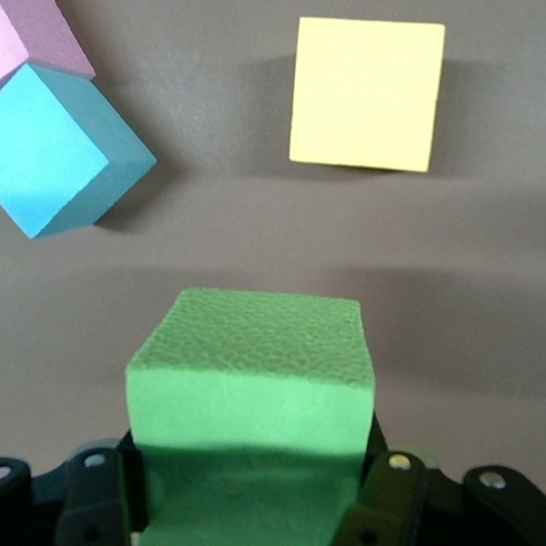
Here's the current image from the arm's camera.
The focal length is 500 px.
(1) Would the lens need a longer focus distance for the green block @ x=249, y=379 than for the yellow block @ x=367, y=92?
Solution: no
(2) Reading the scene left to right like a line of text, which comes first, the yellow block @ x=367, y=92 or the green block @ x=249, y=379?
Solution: the green block
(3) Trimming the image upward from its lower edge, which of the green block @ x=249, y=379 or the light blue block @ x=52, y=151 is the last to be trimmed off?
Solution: the light blue block
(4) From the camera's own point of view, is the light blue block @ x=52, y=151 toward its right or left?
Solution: left
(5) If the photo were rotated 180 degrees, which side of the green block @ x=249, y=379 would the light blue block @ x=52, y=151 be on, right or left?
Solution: right
